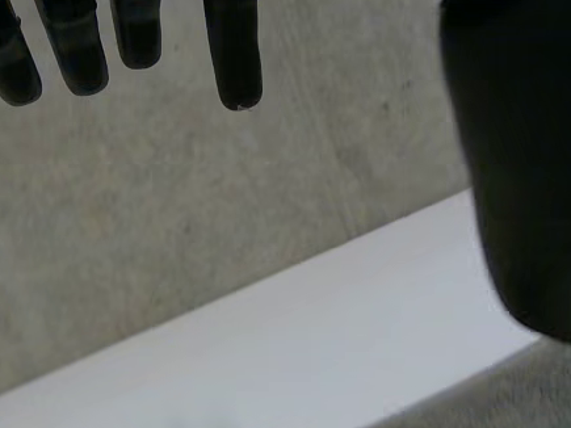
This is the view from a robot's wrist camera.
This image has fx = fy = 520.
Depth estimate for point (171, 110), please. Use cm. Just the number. 62.3
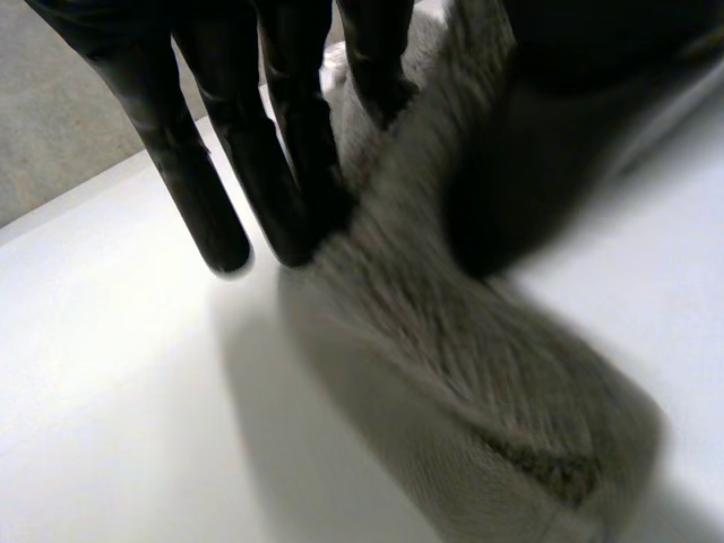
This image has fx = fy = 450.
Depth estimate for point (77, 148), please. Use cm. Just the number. 59.6
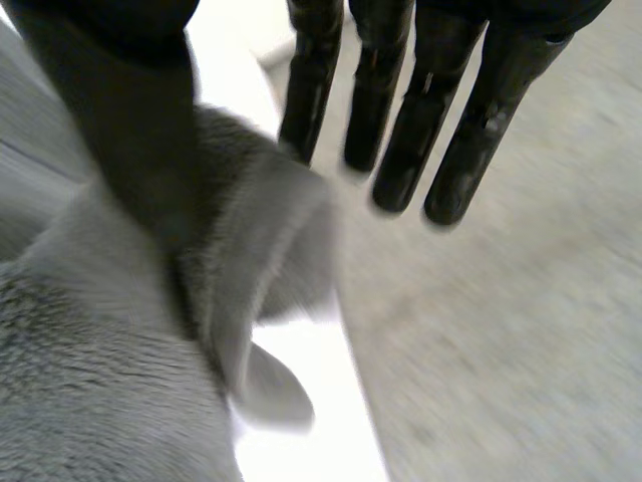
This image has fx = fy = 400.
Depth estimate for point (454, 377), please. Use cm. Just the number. 57.9
